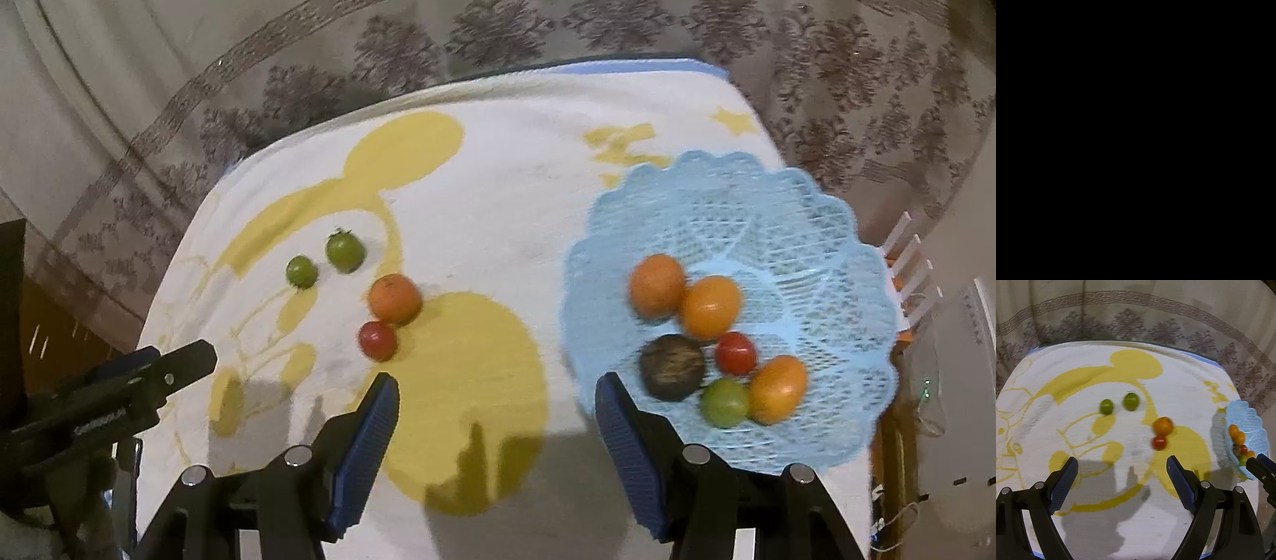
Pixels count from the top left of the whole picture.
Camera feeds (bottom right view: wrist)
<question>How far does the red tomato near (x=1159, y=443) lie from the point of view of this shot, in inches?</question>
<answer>9.4 inches</answer>
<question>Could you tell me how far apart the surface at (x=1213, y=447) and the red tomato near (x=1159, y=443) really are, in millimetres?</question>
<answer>145 millimetres</answer>
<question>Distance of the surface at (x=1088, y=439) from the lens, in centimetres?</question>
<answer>23.9 centimetres</answer>
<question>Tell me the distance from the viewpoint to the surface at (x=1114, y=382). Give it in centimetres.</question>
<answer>30.7 centimetres</answer>
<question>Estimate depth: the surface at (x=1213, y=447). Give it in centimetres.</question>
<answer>26.8 centimetres</answer>
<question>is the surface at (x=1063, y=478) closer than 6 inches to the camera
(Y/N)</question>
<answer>Y</answer>
